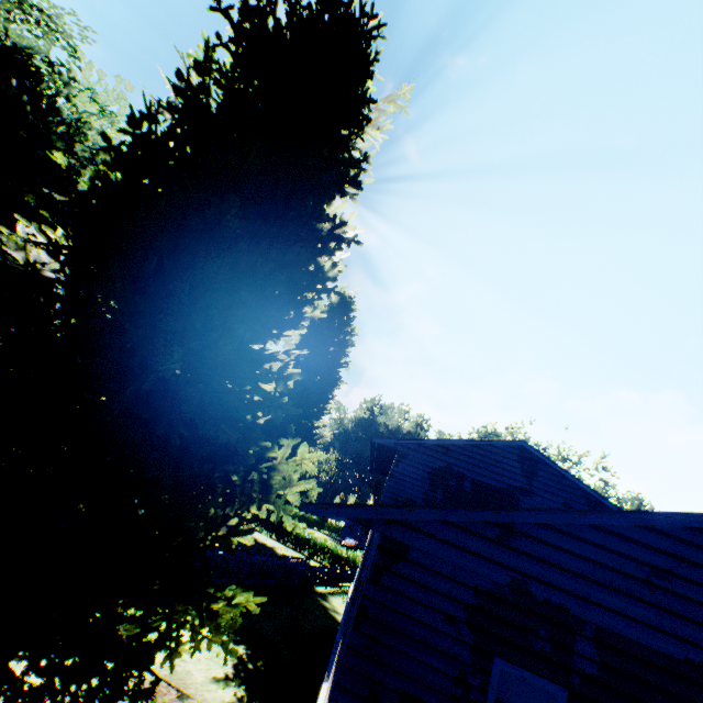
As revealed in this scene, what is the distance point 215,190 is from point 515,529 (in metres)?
7.61

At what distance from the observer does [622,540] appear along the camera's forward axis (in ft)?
19.0

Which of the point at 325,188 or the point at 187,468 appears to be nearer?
the point at 187,468

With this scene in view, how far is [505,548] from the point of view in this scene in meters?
5.82

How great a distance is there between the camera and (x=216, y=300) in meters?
5.64

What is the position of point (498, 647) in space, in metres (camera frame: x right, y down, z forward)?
(2.19, 4.43, 5.26)

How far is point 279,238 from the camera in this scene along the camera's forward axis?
5.74 meters

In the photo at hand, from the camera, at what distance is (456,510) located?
555 centimetres

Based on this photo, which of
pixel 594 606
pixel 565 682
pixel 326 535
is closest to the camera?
pixel 565 682

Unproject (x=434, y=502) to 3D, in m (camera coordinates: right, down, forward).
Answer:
(3.61, 6.57, 15.30)

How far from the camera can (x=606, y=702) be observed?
4.94 meters

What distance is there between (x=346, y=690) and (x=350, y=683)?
0.10 meters

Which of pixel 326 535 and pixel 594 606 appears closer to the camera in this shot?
pixel 594 606

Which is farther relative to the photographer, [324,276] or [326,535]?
[326,535]

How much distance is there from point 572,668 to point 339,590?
2296 centimetres

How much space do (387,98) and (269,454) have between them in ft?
33.0

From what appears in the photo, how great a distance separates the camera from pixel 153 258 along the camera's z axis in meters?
4.85

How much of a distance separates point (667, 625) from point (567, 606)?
56.3 inches

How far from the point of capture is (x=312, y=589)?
21391 mm

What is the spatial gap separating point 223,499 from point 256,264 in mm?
3743

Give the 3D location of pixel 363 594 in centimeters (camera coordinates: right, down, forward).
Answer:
(18, 389, 562)

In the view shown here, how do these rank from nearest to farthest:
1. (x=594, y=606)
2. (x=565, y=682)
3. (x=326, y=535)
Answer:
1. (x=565, y=682)
2. (x=594, y=606)
3. (x=326, y=535)

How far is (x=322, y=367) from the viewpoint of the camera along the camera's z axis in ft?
105
